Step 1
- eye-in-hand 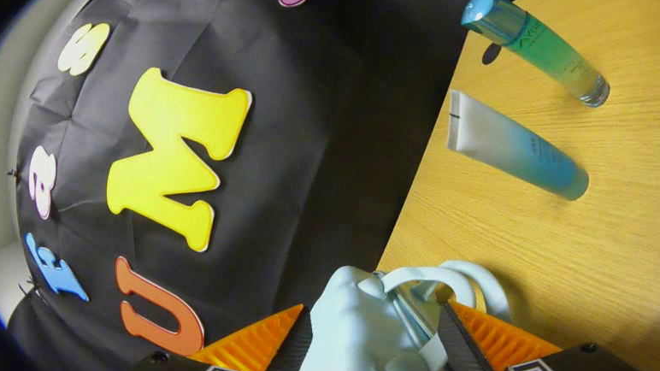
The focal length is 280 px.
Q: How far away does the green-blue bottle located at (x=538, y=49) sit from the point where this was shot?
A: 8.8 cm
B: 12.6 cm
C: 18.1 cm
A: B
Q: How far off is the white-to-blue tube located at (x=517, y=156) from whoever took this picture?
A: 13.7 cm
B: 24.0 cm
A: A
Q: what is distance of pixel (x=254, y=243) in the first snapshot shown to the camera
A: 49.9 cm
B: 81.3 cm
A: A
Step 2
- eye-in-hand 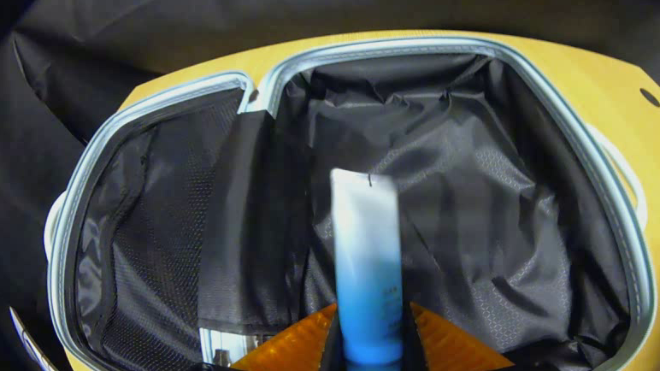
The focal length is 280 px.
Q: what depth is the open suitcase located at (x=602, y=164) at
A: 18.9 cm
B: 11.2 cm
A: B
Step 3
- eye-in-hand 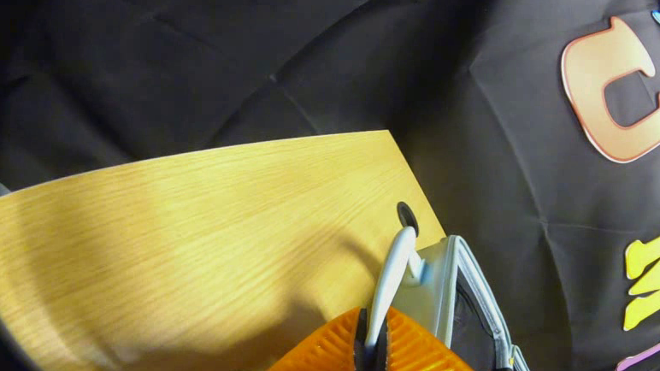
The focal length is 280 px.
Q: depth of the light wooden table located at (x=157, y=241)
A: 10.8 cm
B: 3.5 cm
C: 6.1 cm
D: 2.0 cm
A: A
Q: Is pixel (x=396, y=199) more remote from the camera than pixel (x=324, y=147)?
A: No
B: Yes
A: B
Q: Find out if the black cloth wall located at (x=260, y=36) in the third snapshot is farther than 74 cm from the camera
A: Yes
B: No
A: B
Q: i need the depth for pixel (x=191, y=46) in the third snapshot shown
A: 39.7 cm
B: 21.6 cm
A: A
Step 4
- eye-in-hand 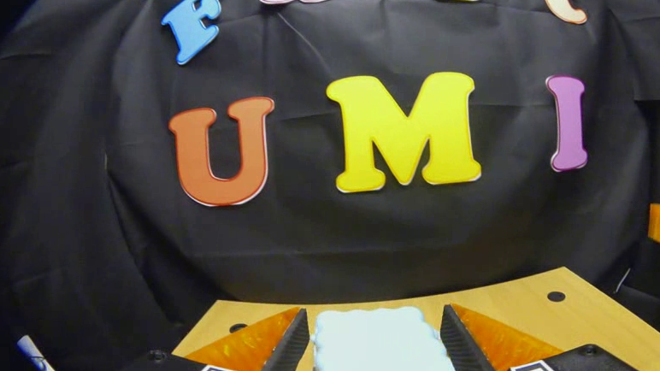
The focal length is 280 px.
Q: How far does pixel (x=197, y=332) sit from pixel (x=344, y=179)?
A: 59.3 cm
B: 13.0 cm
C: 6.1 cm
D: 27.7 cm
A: A
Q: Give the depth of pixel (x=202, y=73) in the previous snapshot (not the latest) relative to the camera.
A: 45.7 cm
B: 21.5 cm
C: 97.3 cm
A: A
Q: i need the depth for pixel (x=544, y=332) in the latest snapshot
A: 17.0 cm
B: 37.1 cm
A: B
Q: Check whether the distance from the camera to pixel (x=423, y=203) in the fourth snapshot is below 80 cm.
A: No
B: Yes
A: B
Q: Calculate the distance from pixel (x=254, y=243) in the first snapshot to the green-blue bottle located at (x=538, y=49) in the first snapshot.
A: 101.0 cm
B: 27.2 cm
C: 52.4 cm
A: C
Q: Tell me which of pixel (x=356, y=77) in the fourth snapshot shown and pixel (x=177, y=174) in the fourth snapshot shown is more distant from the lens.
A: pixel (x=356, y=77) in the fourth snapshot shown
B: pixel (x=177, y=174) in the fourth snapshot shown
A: B
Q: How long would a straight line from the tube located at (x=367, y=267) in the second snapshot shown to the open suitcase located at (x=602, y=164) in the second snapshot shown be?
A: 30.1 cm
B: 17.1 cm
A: B
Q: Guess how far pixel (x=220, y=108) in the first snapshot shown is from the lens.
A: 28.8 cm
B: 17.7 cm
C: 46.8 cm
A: C
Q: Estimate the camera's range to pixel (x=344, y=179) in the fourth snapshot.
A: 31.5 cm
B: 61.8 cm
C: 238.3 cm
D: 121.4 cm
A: B
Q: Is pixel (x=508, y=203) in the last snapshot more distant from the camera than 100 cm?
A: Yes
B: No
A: B
